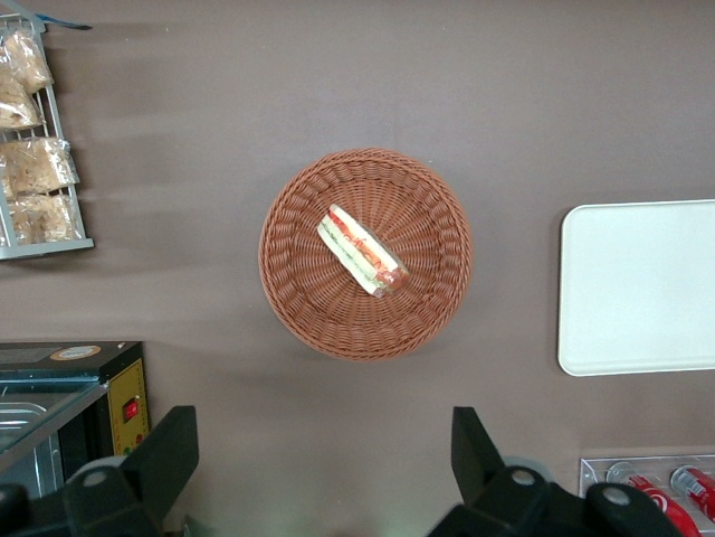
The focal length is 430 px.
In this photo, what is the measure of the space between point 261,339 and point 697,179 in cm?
68.1

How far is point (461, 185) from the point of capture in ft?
2.046

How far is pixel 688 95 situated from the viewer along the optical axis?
61.2cm

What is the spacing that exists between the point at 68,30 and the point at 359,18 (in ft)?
1.275

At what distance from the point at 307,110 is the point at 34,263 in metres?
0.456

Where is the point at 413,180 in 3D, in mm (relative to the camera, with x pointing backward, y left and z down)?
(-580, -71, -125)

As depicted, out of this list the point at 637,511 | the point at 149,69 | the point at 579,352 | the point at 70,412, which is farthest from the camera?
the point at 579,352

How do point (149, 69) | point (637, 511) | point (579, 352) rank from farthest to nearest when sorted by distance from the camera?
point (579, 352), point (149, 69), point (637, 511)

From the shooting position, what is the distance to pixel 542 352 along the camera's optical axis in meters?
0.663

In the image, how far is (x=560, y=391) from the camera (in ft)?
2.210

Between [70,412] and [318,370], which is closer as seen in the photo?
[70,412]

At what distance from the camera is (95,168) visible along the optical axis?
60.6 cm

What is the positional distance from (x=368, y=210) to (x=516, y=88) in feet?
0.881

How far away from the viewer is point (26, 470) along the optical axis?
0.517 m

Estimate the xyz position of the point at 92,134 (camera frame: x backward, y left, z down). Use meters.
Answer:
(-0.598, 0.373, -0.194)

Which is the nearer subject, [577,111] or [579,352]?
[577,111]

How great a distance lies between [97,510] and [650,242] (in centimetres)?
73.8

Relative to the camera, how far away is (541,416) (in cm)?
68.0

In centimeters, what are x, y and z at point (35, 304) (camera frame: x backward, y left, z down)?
(-63.5, 48.0, 4.5)

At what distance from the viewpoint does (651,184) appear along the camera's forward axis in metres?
0.626

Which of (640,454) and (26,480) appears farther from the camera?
(640,454)

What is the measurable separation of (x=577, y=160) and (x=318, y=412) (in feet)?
1.747

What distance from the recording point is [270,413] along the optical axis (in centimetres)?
66.7
